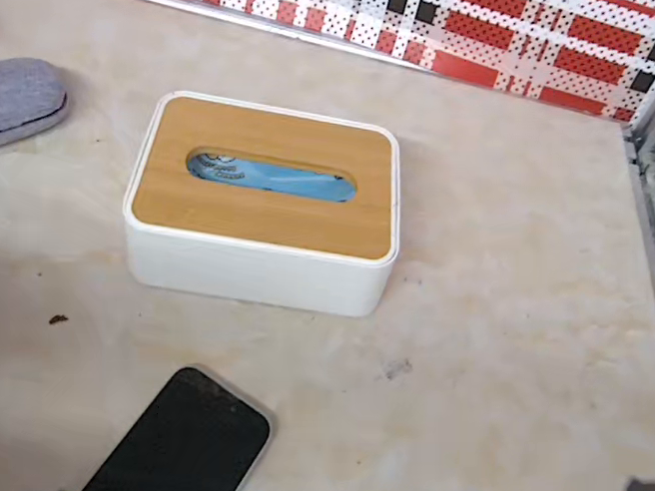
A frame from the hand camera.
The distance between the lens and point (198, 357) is 44 centimetres.
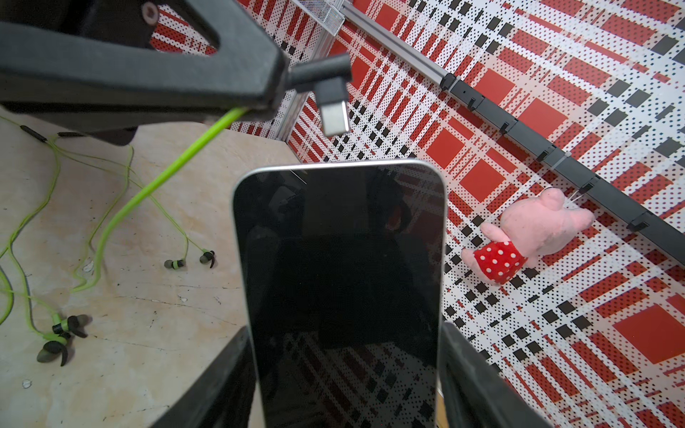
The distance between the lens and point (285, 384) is 9 centimetres.
